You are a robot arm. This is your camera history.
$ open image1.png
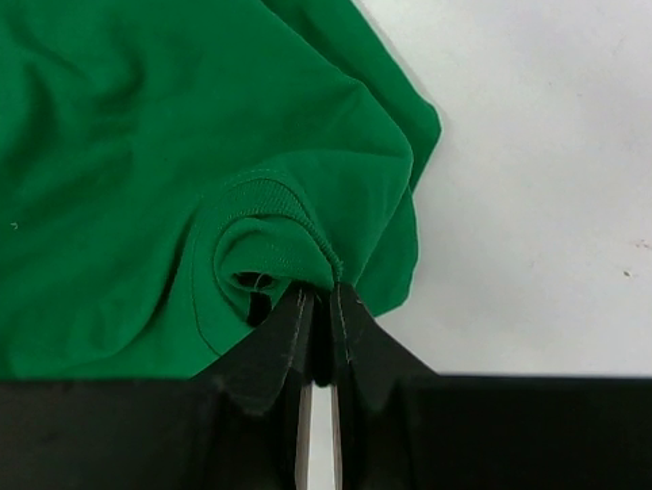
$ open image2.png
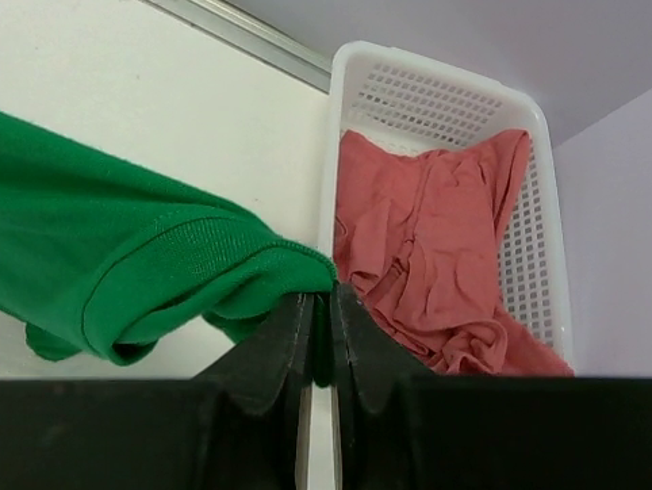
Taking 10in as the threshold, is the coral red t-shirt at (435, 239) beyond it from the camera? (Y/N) Y.
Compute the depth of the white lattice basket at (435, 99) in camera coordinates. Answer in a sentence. The camera is separated from the white lattice basket at (435, 99) by 23.8in.
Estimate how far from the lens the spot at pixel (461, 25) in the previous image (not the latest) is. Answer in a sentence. Along the camera's viewing axis, the spot at pixel (461, 25) in the previous image (not the latest) is 9.5in out.
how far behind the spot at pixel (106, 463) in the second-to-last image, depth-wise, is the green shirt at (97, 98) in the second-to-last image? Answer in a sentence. The range offset of the green shirt at (97, 98) in the second-to-last image beyond the spot at pixel (106, 463) in the second-to-last image is 7.2in.
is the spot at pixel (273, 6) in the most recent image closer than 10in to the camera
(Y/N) N.
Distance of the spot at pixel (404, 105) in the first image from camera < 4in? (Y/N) N.
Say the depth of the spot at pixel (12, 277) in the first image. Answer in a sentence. The spot at pixel (12, 277) in the first image is at a depth of 8.5in.
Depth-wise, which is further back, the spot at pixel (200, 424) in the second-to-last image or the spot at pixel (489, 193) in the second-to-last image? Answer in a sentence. Out of the spot at pixel (200, 424) in the second-to-last image and the spot at pixel (489, 193) in the second-to-last image, the one further from the camera is the spot at pixel (489, 193) in the second-to-last image.
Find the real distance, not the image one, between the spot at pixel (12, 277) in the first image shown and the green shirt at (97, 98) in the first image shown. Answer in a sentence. Measured point to point, the spot at pixel (12, 277) in the first image shown and the green shirt at (97, 98) in the first image shown are 3.2in apart.
